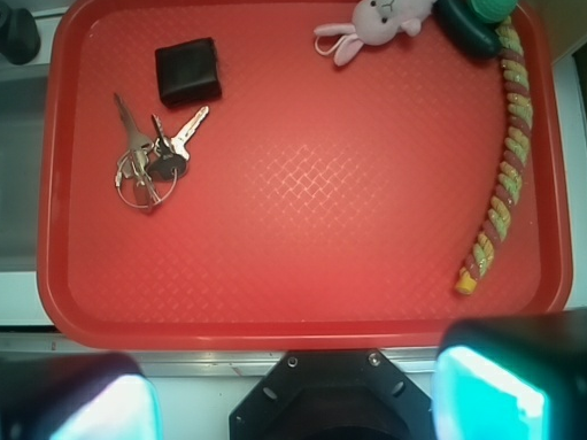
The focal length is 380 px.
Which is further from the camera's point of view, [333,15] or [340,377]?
[333,15]

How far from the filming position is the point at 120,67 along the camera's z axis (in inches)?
12.53

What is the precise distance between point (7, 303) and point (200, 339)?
16.5cm

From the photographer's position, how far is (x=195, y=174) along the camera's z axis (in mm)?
304

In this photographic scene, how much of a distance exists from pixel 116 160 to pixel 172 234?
77 millimetres

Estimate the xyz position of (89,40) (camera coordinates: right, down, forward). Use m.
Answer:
(-0.176, -0.155, 0.323)

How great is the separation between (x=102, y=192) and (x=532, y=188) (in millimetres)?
349

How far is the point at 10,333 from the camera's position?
11.34 inches

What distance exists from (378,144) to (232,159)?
11.8 centimetres

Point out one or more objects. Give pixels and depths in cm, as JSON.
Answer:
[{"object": "red tray", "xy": [295, 294], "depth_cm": 29.0}, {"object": "black box", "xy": [188, 71], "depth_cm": 29.3}, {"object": "keys", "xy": [167, 168], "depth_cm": 30.3}]

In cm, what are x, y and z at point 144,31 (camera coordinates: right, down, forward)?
(-12.7, -16.1, 32.3)

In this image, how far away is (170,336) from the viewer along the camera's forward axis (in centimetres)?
27.6

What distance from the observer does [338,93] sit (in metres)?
0.314

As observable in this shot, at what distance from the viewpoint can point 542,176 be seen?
11.72 inches

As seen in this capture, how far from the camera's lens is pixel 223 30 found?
1.058ft

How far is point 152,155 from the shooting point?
0.304 meters
